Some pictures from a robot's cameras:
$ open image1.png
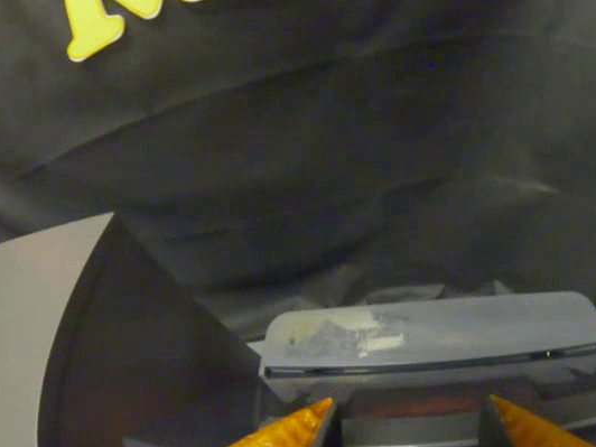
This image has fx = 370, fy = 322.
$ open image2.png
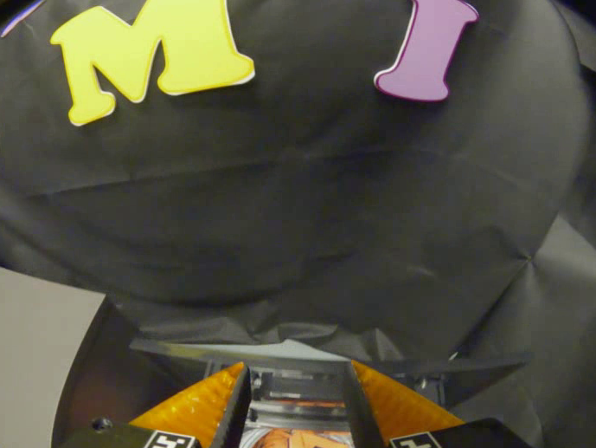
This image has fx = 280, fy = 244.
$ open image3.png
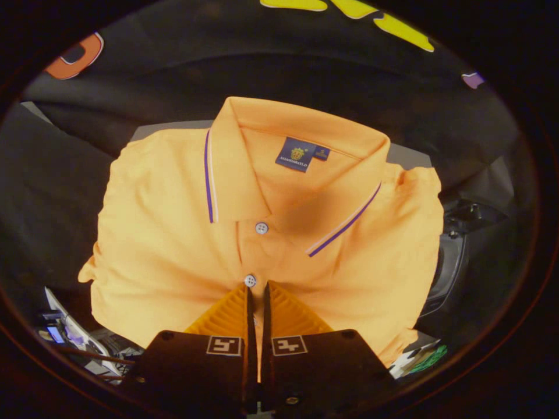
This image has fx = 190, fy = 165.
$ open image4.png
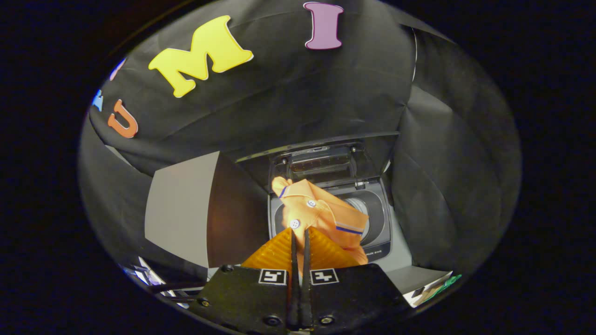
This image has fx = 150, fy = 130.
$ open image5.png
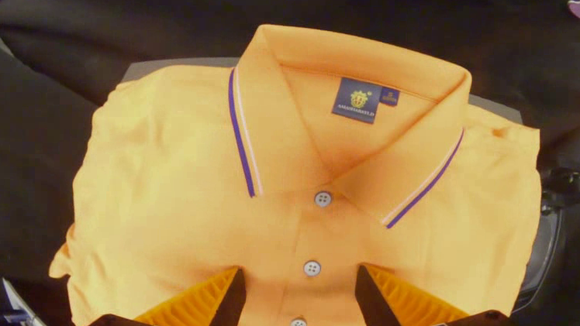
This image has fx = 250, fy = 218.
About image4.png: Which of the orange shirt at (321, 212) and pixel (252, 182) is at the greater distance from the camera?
pixel (252, 182)
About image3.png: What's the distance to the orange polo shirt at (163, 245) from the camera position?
around 144 mm
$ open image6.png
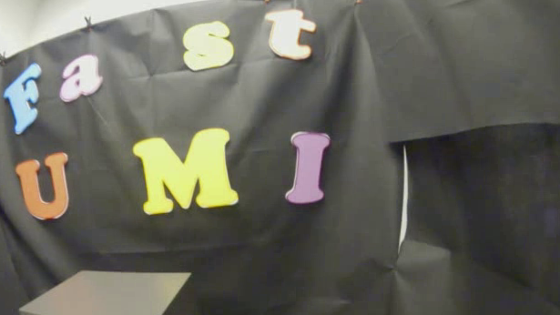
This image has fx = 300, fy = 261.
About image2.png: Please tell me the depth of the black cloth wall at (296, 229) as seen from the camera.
around 614 mm
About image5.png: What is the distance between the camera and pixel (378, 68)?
around 154 mm
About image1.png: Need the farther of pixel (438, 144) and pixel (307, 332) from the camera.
pixel (438, 144)
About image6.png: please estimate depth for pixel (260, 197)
around 992 mm
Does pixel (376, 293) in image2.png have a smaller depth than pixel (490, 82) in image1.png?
no
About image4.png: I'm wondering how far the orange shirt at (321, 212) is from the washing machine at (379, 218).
around 340 mm
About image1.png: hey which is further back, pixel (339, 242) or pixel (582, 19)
pixel (339, 242)
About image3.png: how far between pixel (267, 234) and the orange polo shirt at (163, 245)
around 94 mm
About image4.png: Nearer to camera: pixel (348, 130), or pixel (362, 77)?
pixel (362, 77)
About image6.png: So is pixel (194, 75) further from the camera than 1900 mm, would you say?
no
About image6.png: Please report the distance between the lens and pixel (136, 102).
around 918 mm
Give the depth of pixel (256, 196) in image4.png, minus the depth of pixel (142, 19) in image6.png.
-493 mm
